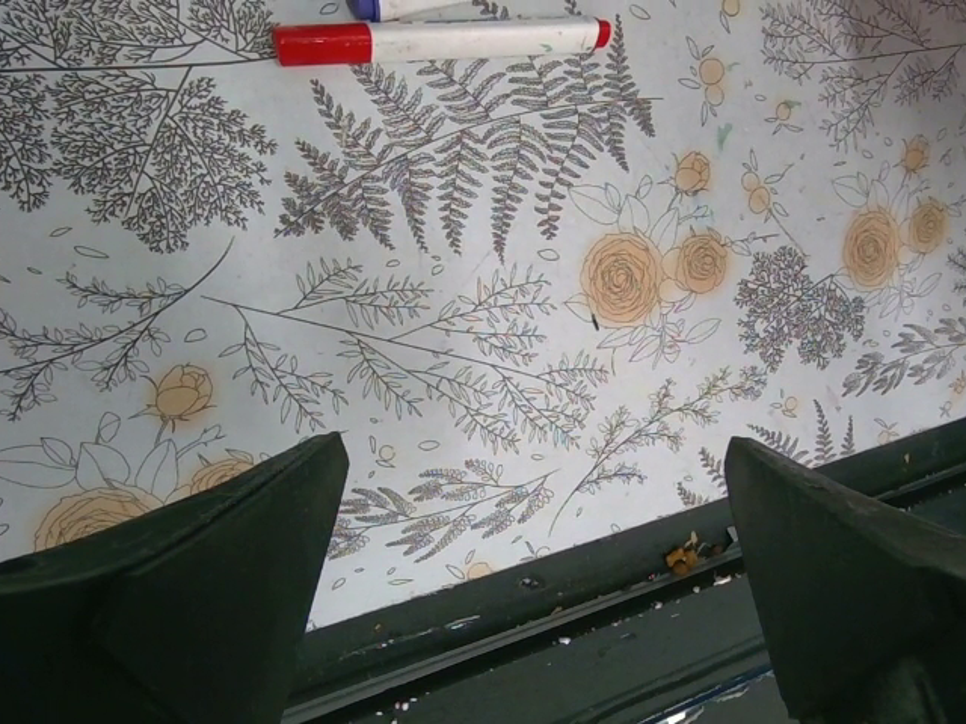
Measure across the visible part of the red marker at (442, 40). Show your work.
True span ≈ 12.2 cm
Edges: (275, 45), (610, 36)
Span in pixels = √((610 - 275)² + (45 - 36)²) = 335 px
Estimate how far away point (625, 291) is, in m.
0.279
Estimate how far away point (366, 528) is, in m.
0.251
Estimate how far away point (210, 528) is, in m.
0.090
